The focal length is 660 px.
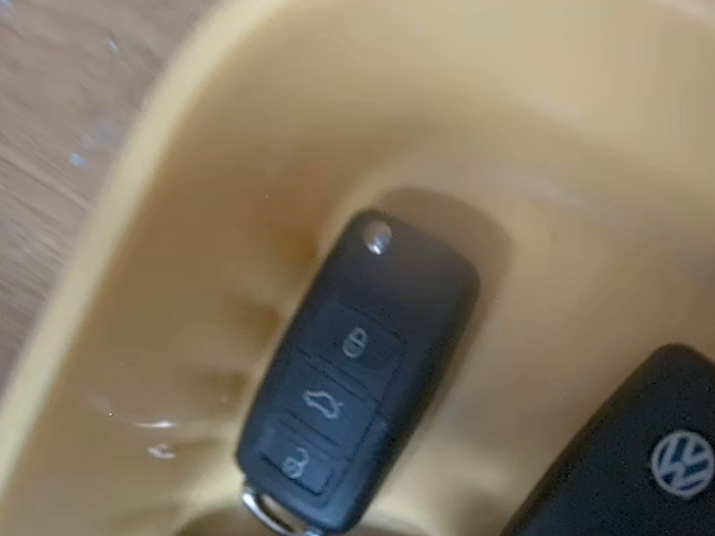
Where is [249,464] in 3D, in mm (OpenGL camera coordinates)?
(-22, -40, -140)

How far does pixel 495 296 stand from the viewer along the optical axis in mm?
147

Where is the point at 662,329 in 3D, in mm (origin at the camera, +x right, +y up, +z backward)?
(67, -13, -137)

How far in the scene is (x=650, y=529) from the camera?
11.6 centimetres

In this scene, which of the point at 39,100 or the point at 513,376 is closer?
the point at 513,376

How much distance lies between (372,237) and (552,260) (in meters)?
0.041

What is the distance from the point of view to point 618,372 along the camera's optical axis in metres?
0.138

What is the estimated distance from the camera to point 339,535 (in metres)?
0.147

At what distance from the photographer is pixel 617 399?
0.404ft

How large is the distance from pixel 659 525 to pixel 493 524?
3.7 cm

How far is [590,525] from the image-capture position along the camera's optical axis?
119mm

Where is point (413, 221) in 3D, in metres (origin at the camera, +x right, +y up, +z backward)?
(0.014, 0.009, -0.155)

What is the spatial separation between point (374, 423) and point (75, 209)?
9.8 cm

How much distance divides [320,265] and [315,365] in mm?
20

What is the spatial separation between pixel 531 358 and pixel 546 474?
0.085 ft

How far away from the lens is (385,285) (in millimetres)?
137

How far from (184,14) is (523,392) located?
12.1 cm

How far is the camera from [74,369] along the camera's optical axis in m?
0.111

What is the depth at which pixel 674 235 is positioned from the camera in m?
0.140
